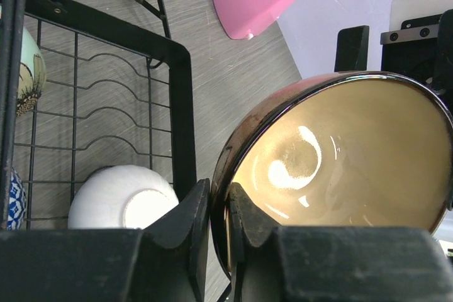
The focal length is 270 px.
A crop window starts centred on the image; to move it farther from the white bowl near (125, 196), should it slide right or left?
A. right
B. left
A. right
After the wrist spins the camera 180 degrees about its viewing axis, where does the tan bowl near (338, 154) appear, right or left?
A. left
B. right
A. left
